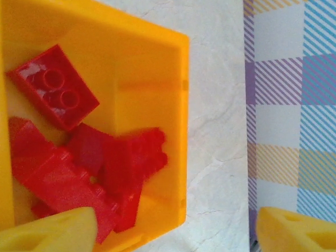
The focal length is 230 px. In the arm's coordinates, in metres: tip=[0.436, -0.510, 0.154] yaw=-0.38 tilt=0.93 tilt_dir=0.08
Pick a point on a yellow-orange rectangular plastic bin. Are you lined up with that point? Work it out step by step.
Yellow-orange rectangular plastic bin: pixel (166, 70)
Going straight down, the gripper lands at: (95, 187)
Gap right in the picture: about 0.052 m
Gap up in the picture: about 0.074 m
Picture right, in the arm's axes = (cos(yaw), sin(yaw)) = (cos(-0.38), sin(-0.38)) = (0.929, -0.371)
Picture up, in the arm's axes = (-sin(yaw), cos(yaw)) = (0.371, 0.929)
Move = gap right * picture right + gap up * picture up = 0.052 * (0.929, -0.371) + 0.074 * (0.371, 0.929) = (0.076, 0.049) m
Goal = tip + move = (0.436, -0.510) + (0.076, 0.049) = (0.512, -0.461) m
Length of the move = sqrt(0.076^2 + 0.049^2) = 0.090 m
Lined up (within 0.02 m)? 0.090 >= 0.02, so no
